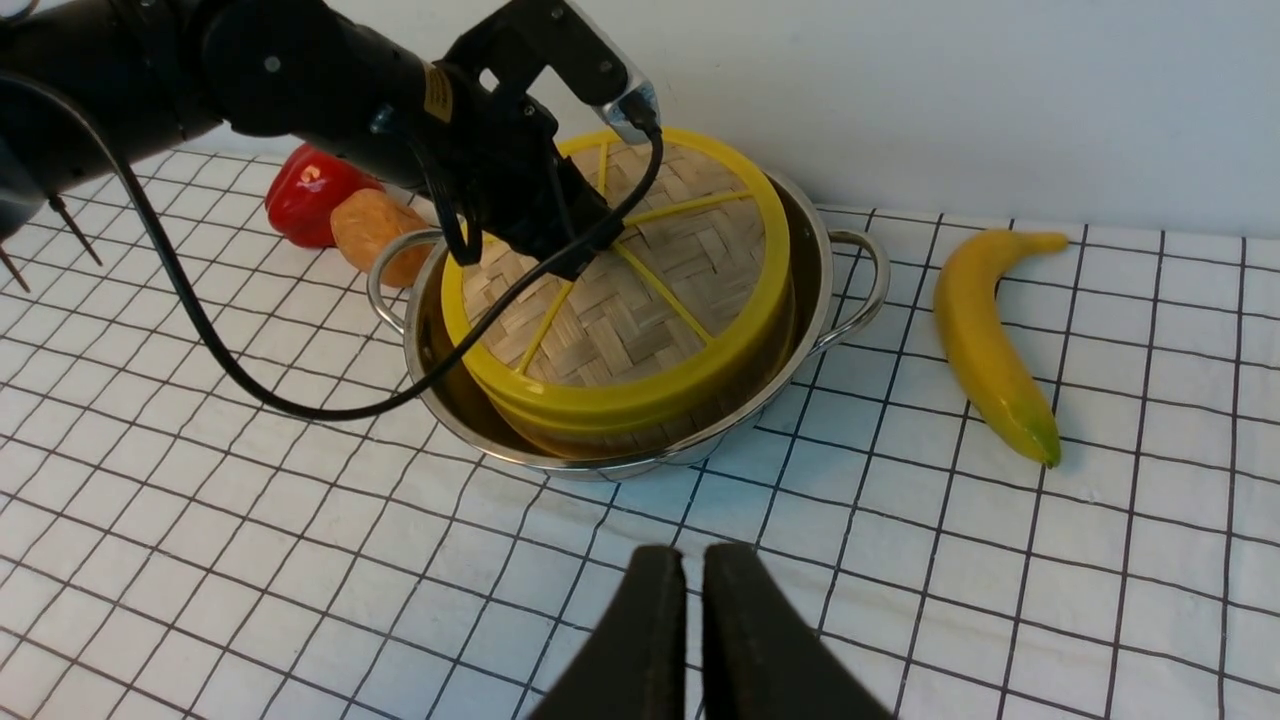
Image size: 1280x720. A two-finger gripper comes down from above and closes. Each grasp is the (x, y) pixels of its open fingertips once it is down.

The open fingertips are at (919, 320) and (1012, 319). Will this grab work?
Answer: Yes

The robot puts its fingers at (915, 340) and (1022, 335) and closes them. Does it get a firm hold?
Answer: Yes

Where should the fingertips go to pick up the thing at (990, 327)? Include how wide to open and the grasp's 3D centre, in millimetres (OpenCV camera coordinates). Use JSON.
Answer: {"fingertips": [[917, 331], [1020, 338]], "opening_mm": 63, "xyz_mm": [199, -27, 586]}

